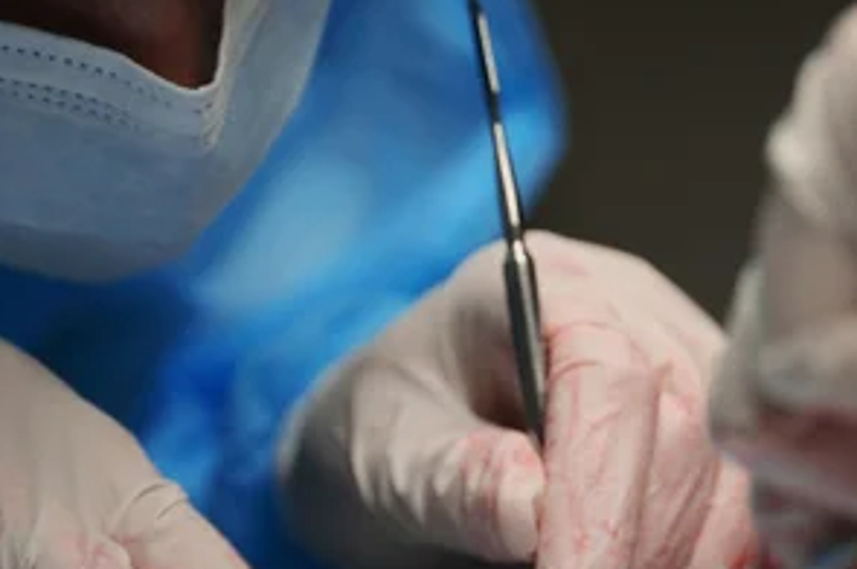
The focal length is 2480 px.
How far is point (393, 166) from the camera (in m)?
0.645
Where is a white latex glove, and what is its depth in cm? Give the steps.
Pixel: (483, 477)
Edge pixels: (286, 442), (739, 471)
Apparent size = √((739 - 286)² + (471 - 442)²) = 454 px
Actual size ≈ 10.0 cm
Depth = focal length · actual size / apparent size = 2480 · 10.0 / 454 = 54.6 cm
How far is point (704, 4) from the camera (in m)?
0.685
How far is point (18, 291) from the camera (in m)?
0.626
